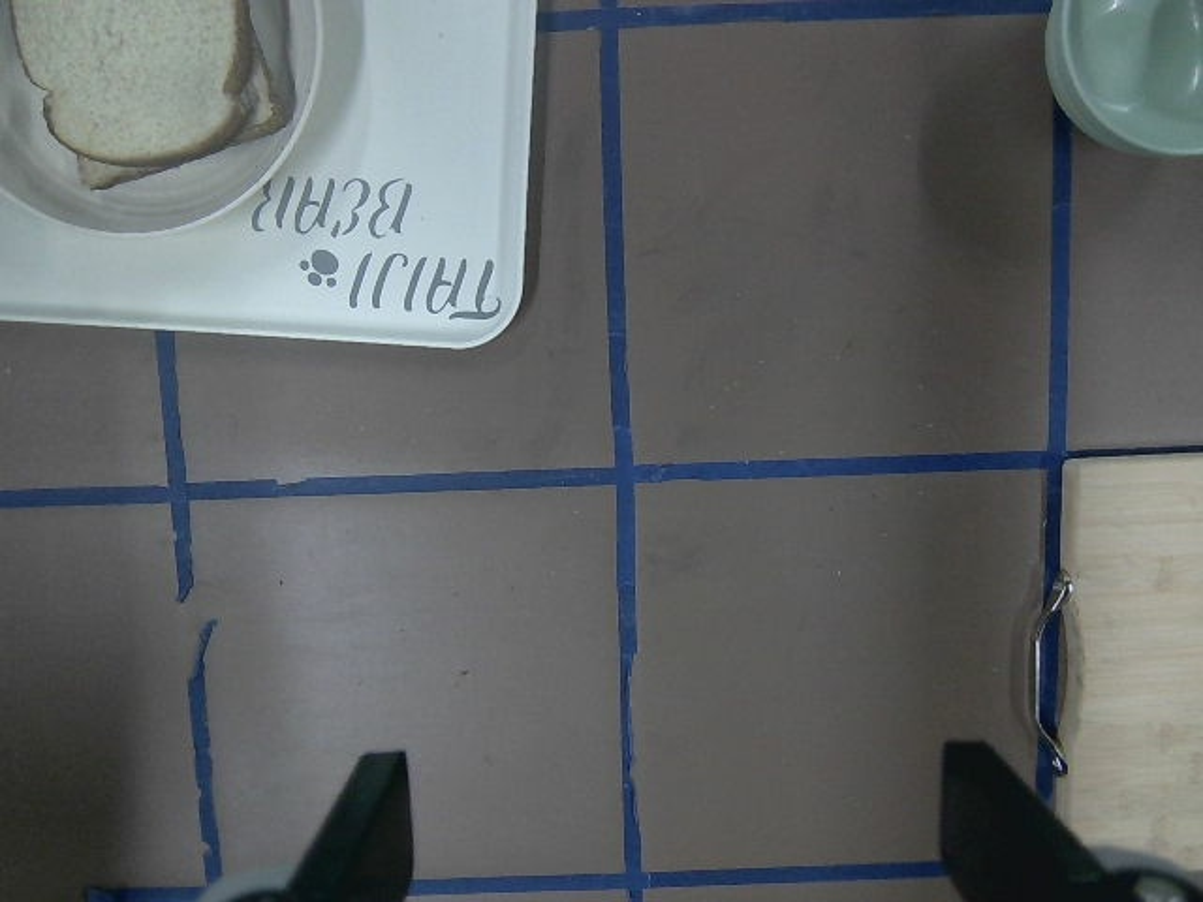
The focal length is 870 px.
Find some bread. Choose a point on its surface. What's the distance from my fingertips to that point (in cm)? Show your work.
Where the fingertips would meet: pixel (669, 765), depth ~ 16.0 cm
Bread: pixel (143, 79), depth ~ 41.5 cm
Ahead = object depth - fingertip depth = 41.5 - 16.0 = 25.5 cm
Right of the fingertips ~ -23.2 cm
Down from the fingertips ~ -23.5 cm
Straight-line distance = sqrt(ahead**2 + right**2 + down**2) = sqrt(25.5**2 + (-23.2)**2 + (-23.5)**2) = 41.7 cm
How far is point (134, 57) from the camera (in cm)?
41.3
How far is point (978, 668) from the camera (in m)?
0.494
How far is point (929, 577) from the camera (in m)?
0.487
